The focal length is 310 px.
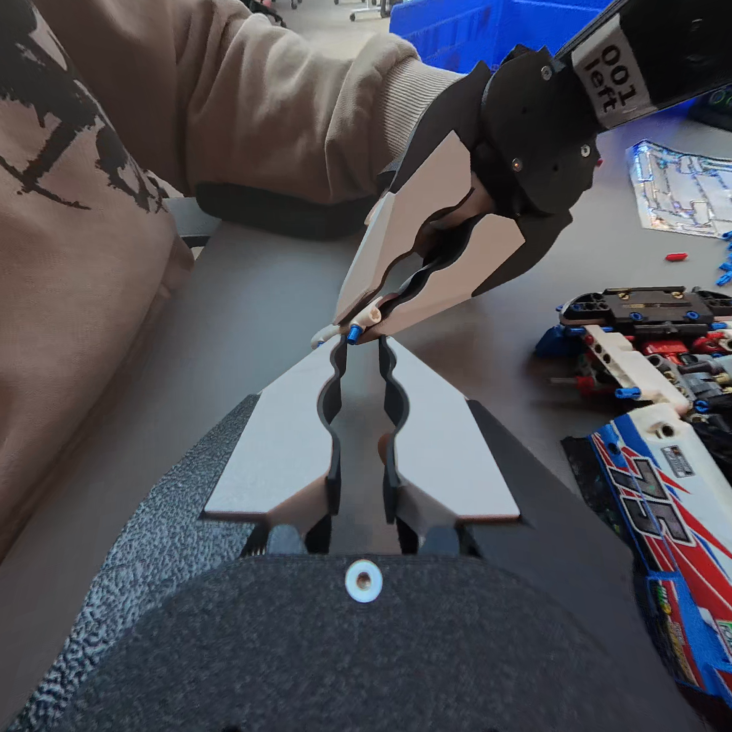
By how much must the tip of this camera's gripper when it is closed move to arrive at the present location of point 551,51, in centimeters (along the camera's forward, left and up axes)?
(31.0, -27.9, 46.0)

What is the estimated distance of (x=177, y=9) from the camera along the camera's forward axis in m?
0.23

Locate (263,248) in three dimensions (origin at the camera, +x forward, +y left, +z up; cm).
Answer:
(27.8, 9.3, 10.6)

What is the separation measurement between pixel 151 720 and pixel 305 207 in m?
0.30

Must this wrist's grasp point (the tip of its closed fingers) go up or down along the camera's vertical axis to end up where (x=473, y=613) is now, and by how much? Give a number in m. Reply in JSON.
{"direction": "down", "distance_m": 0.052}

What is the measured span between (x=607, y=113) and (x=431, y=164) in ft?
0.29

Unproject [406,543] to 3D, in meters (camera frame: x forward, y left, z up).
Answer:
(0.151, -0.020, -0.087)

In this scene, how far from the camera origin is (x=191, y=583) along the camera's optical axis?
0.05m

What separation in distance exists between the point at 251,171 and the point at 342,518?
0.27m

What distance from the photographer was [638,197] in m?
0.31

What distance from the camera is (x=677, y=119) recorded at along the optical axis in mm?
404

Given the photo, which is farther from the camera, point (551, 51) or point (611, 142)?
point (551, 51)

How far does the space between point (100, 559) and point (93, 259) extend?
0.516 feet

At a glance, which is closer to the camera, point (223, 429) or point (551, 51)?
point (223, 429)

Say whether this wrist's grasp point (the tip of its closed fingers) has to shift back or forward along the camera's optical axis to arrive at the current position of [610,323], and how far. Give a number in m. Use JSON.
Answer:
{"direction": "forward", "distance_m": 0.032}

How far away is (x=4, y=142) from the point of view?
14.4 centimetres

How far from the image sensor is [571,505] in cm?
6.5

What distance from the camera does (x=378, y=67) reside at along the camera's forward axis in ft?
0.61

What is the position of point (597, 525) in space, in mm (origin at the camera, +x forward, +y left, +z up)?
(62, -46, -32)

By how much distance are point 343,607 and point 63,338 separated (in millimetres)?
194

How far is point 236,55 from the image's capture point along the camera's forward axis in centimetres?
22.1

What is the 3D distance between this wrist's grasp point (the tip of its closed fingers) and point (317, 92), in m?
0.19

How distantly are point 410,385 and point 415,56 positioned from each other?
226 mm

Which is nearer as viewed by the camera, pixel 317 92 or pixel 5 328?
pixel 5 328

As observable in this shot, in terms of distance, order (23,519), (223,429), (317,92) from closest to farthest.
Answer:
(223,429), (23,519), (317,92)

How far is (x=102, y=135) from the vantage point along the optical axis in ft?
0.62

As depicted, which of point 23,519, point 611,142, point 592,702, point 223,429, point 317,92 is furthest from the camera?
point 611,142
